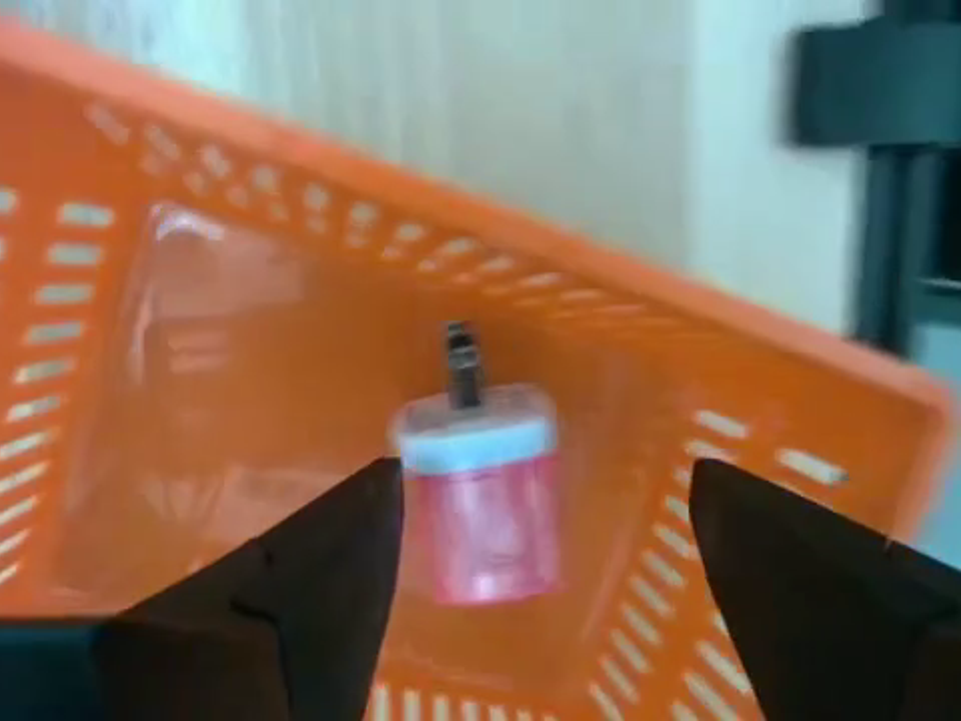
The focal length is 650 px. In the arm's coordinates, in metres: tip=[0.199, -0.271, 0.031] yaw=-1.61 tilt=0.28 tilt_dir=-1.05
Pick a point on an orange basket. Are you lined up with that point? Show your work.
Orange basket: at (29, 153)
Spot straight below the gripper: (525, 457)
Gap right in the image: about -0.071 m
Gap up in the image: about 0.052 m
Image right, in the arm's axes = (cos(yaw), sin(yaw)) = (cos(-1.61), sin(-1.61)) = (-0.039, -0.999)
Image up, in the arm's axes = (-sin(yaw), cos(yaw)) = (0.999, -0.039)
Move = gap right * image right + gap up * image up = -0.071 * (-0.039, -0.999) + 0.052 * (0.999, -0.039) = (0.055, 0.069) m
Target = tip + move = (0.199, -0.271) + (0.055, 0.069) = (0.254, -0.202) m
Distance to move = sqrt(0.055^2 + 0.069^2) = 0.088 m
Lined up (within 0.02 m)? 0.088 >= 0.02, so no
